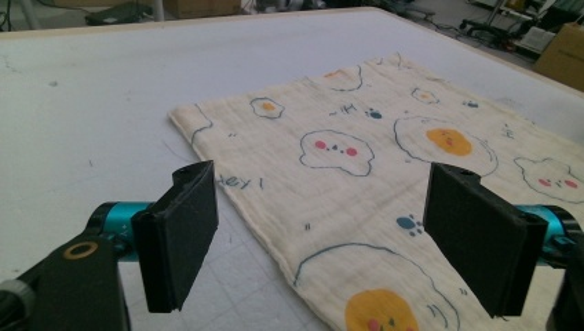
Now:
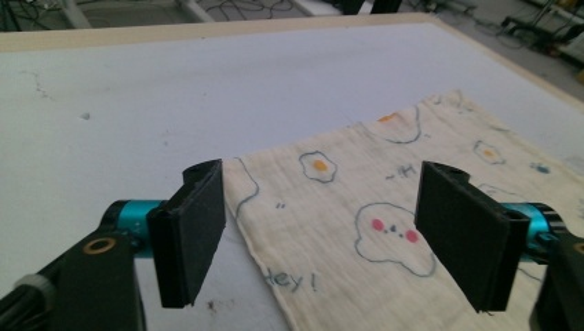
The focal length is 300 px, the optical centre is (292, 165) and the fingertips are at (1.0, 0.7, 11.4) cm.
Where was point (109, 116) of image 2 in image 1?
[75, 83]
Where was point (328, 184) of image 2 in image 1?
[276, 119]
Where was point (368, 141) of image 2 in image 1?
[313, 90]
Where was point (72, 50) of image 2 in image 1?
[39, 40]
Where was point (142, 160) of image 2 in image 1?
[107, 111]
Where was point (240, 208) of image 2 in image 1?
[195, 135]
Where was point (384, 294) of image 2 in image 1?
[324, 187]
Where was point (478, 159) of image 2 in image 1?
[415, 100]
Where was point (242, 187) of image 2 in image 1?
[198, 122]
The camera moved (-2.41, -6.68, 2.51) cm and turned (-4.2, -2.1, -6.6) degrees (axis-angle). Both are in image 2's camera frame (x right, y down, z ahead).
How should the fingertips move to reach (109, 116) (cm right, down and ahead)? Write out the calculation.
Same point in image 1: (75, 83)
Lens distortion: small
With the camera's turn undone = (75, 83) rotated by (4.2, 2.1, 6.6) degrees = (98, 37)
Shift in y = 37 - 116 = -79 px
Pixels from centre = 37 - 165 = -128 px
Depth = (focal length * move down - pixels from centre * move ahead) / shift = (300 * (-6.68) - (-128) * 2.51) / (-79) = (-2004 - (-321.28)) / (-79) = -1682.72 / (-79) = 21.3 cm
Right of the camera = (x - centre x) * depth / focal length = (109 - 292) * 21.3 / 300 = -13.0 cm
Down from the camera = (y - centre y) * depth / focal length = (116 - 165) * 21.3 / 300 = -3.5 cm
From the fingertips = (right, down, depth) - fingertips = (-13.0, -3.5, 21.3) - (1.0, 0.7, 11.4) = (-14.0, -4.2, 9.9) cm
Between the fingers? no
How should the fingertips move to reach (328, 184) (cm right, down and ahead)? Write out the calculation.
Same point in image 1: (276, 119)
Lens distortion: small
With the camera's turn undone = (276, 119) rotated by (4.2, 2.1, 6.6) degrees = (294, 95)
Shift in y = 95 - 184 = -89 px
Pixels from centre = 95 - 165 = -70 px
Depth = (focal length * move down - pixels from centre * move ahead) / shift = (300 * (-6.68) - (-70) * 2.51) / (-89) = (-2004 - (-175.7)) / (-89) = -1828.3 / (-89) = 20.5 cm
Right of the camera = (x - centre x) * depth / focal length = (328 - 292) * 20.5 / 300 = 2.5 cm
Down from the camera = (y - centre y) * depth / focal length = (184 - 165) * 20.5 / 300 = 1.3 cm
From the fingertips = (right, down, depth) - fingertips = (2.5, 1.3, 20.5) - (1.0, 0.7, 11.4) = (1.5, 0.6, 9.1) cm
Between the fingers? no
